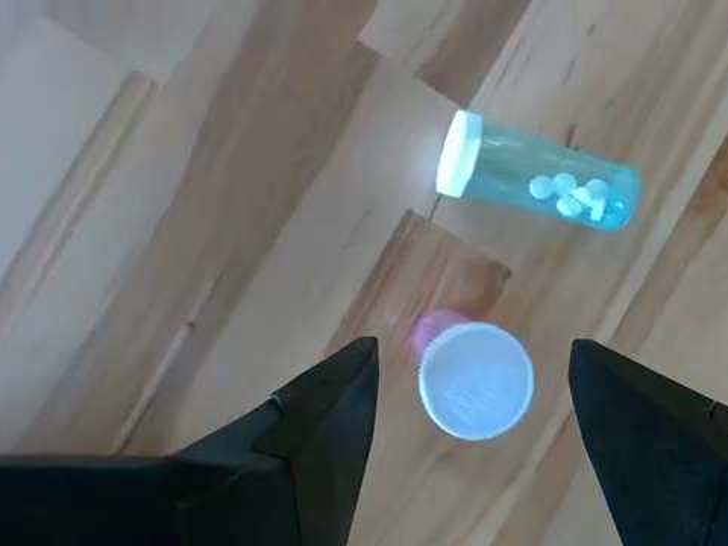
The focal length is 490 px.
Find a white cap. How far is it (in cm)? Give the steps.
Location: (476, 366)
Edge pixels: (476, 323), (476, 440)
Size in the image = 440 - 323 = 117 px
Physical size ≈ 2.9 cm
Distance from the camera = focal length × physical size / size in the image = 490 × 2.9 / 117 = 12.1 cm
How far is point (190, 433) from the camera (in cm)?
16.8
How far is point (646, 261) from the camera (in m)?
0.19
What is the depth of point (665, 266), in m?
0.19
